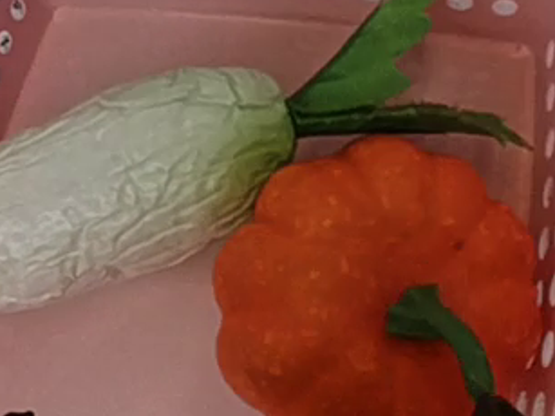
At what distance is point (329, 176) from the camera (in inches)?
5.74

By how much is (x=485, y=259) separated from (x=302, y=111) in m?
0.060

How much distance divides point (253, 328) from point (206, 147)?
4.6 cm

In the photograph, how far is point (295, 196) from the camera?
144 millimetres

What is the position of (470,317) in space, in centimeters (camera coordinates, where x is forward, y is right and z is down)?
(13.5, 4.3, 2.5)

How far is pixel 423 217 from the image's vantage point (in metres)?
0.142

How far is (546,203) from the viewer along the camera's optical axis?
167 millimetres

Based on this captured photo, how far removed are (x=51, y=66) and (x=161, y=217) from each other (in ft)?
0.363

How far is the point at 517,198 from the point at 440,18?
0.064 meters

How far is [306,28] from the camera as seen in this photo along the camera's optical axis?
0.215 metres

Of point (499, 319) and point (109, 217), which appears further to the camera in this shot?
point (109, 217)

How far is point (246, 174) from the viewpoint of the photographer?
157mm

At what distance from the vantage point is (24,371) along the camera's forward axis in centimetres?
19.6

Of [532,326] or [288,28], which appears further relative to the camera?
[288,28]

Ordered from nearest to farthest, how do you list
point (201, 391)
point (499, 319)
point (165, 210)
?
point (499, 319) → point (165, 210) → point (201, 391)

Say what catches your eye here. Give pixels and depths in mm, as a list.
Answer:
- ribbed orange pumpkin [373,297]: 136 mm
- wrinkled white radish [102,207]: 157 mm

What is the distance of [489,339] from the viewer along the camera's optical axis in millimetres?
134

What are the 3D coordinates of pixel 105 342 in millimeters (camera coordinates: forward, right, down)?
(195, -55, 45)
